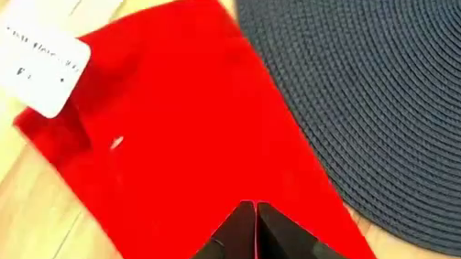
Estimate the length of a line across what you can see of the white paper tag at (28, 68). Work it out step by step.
True size ~ 4.0 cm
Edges: (14, 95), (50, 28)
Size in the image = sqrt((50 - 14)**2 + (95 - 28)**2) = 76 px
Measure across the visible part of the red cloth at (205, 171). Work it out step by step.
True size ~ 12.3 cm
Edges: (104, 230), (293, 120)
Size in the image = sqrt((293 - 104)**2 + (230 - 120)**2) = 219 px
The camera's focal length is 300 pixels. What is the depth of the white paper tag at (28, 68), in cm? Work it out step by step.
Depth = focal length * true size / size in the image = 300 * 4.0 / 76 = 15.8 cm
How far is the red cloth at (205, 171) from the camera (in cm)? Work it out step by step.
Depth = focal length * true size / size in the image = 300 * 12.3 / 219 = 16.8 cm
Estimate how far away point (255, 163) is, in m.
0.173
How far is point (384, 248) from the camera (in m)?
0.191
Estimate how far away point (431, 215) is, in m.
0.199
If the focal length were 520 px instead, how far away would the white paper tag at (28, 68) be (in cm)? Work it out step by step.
Depth = focal length * true size / size in the image = 520 * 4.0 / 76 = 27.4 cm
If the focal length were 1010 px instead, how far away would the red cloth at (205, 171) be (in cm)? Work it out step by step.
Depth = focal length * true size / size in the image = 1010 * 12.3 / 219 = 56.7 cm
